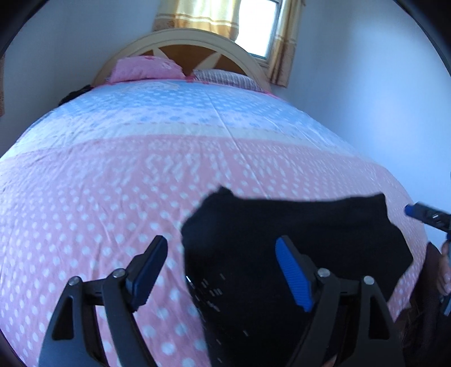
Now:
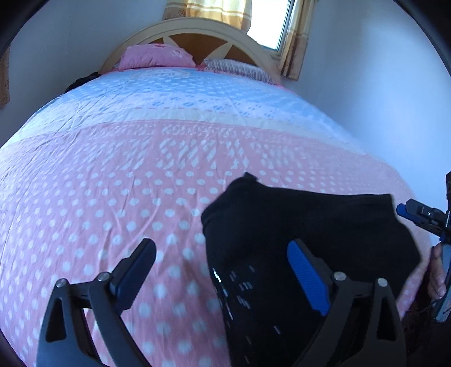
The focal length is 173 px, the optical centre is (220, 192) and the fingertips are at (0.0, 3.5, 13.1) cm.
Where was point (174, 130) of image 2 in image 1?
[160, 145]
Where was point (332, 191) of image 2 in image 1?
[316, 197]
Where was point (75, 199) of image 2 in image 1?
[69, 214]
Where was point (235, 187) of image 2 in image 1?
[211, 200]
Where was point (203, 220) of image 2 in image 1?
[183, 232]
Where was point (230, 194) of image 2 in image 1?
[205, 207]
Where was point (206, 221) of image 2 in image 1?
[185, 233]
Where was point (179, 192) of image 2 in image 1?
[164, 206]
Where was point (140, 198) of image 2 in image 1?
[127, 212]
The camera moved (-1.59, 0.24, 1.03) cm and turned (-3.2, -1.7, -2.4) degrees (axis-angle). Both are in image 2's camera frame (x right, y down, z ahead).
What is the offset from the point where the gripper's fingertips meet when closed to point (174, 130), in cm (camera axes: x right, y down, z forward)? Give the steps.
Match in image 1: (160, 145)
Lens distortion: small
With the camera's turn undone = (160, 145) rotated by (3.2, 1.7, 2.4) degrees = (167, 133)
Parallax in x = 167 − 174 = -7 px, too small to triangulate
Estimated depth ≈ 27.8 cm
Right of the camera ≈ -7.8 cm
Down from the camera ≈ -10.6 cm
Offset = (right, down, depth) − fingertips = (-7.8, -10.6, 27.8) − (0.0, 3.5, 13.1) = (-7.8, -14.1, 14.7) cm
Between the fingers? no
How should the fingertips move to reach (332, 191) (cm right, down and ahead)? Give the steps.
Match in image 1: (316, 197)
Lens distortion: too large to triangulate
Estimated depth ≈ 23.0 cm
Right of the camera ≈ 17.6 cm
Down from the camera ≈ -0.1 cm
Offset = (right, down, depth) − fingertips = (17.6, -0.1, 23.0) − (0.0, 3.5, 13.1) = (17.6, -3.6, 9.9) cm
Between the fingers? no
